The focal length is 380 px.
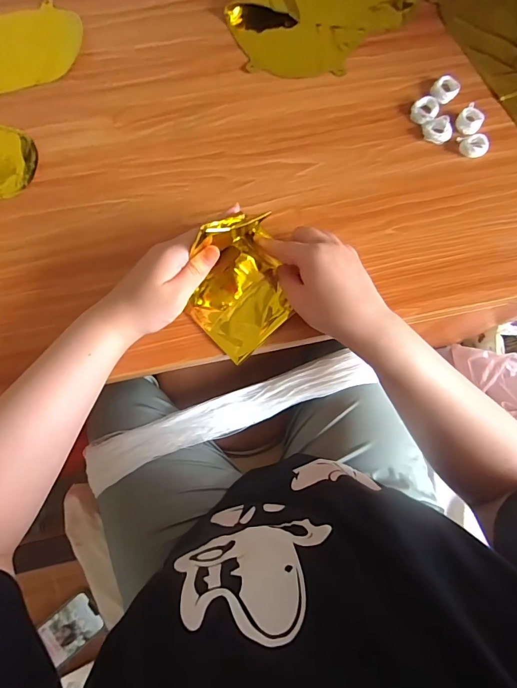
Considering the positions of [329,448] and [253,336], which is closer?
[253,336]

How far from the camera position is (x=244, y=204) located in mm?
431

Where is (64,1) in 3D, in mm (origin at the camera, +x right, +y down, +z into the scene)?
(-246, -435, 487)

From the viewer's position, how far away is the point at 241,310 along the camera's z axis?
394mm

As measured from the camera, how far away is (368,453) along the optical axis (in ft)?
1.771

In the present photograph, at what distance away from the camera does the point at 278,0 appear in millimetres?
472

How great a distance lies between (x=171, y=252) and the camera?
1.108 ft

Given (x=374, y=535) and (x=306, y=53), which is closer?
(x=374, y=535)

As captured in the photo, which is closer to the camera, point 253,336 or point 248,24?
point 253,336

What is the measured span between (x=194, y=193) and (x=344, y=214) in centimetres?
17.0

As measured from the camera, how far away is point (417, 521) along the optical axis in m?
0.290

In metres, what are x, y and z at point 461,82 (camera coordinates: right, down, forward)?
(0.245, -0.316, 0.463)

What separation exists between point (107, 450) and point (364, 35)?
64.1 centimetres

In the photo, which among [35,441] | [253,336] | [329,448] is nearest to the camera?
[35,441]

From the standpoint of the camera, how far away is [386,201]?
0.430 m

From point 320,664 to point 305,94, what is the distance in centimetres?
53.2

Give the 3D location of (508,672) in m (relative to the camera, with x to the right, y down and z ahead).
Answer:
(0.115, 0.152, 0.177)

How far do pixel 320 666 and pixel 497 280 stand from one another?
384 mm

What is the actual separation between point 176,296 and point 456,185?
0.339 m

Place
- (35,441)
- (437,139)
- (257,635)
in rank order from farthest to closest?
(437,139) > (35,441) > (257,635)

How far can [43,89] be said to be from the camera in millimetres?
460

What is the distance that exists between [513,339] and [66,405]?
995 millimetres

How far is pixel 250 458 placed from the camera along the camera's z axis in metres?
0.830
